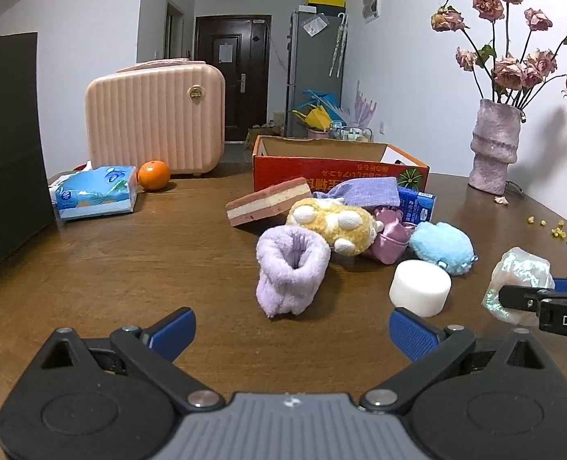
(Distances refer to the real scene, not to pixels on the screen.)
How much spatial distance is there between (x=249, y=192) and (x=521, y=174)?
84.3 centimetres

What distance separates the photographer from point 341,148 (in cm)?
72.3

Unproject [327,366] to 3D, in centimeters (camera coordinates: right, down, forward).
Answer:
(3.3, 10.5, 21.6)

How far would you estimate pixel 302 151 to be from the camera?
72.6 centimetres

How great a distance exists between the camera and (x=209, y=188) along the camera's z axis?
561 millimetres

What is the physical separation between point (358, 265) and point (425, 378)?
0.284 m

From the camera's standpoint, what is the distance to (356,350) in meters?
0.230

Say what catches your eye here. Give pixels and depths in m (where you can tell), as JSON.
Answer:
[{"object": "pink case", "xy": [155, 120], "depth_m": 0.550}, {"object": "tissue pack", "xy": [95, 192], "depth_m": 0.413}, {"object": "iridescent white scrunchie", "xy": [523, 276], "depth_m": 0.180}, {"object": "purple fluffy band", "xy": [290, 274]}, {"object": "blue plush", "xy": [441, 248], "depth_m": 0.325}, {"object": "black bag", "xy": [1, 146]}]

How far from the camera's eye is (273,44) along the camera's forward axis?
4168mm

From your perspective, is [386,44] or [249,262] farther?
[386,44]

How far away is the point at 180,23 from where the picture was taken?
3279 millimetres

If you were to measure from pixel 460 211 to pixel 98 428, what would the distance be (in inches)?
24.33

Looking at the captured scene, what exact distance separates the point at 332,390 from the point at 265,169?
0.393 m

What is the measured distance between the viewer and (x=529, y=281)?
175 mm

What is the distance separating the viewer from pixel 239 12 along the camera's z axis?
12.582 feet

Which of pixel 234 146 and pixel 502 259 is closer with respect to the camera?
pixel 502 259

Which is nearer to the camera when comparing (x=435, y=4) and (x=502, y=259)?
(x=502, y=259)

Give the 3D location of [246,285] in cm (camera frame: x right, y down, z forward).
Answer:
(-3.7, 5.6, 30.5)
